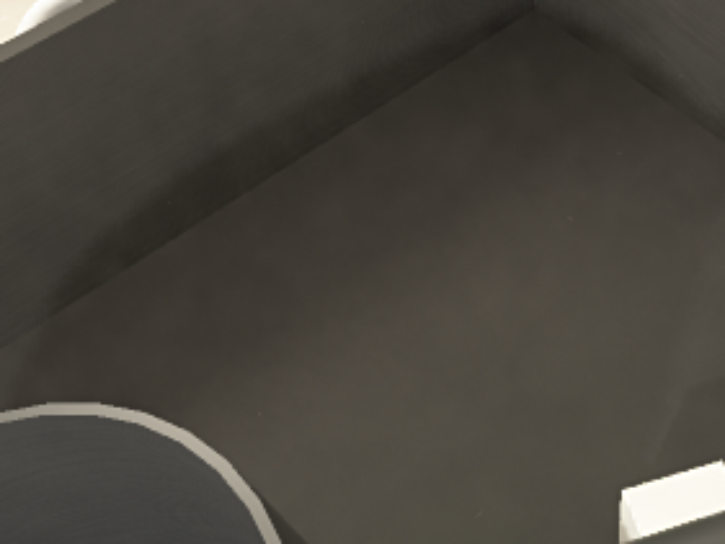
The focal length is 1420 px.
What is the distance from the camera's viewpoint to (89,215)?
20.54 inches

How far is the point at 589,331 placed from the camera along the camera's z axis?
1.676ft

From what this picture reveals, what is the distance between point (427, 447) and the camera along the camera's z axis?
0.49 meters

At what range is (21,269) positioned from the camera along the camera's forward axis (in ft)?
1.70

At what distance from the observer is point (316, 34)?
54.0cm
